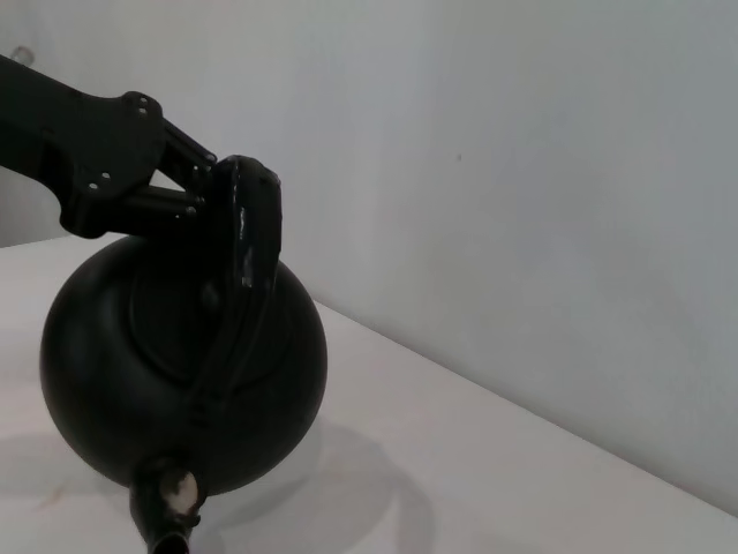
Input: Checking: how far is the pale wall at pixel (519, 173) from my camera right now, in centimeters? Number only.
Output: 42.9
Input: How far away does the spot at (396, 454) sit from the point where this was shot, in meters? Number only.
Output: 0.427
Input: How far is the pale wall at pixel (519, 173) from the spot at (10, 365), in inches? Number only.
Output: 15.5
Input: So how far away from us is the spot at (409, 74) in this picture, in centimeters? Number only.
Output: 47.1
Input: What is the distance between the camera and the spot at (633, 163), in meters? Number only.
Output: 0.375
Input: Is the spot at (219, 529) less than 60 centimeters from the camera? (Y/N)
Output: Y
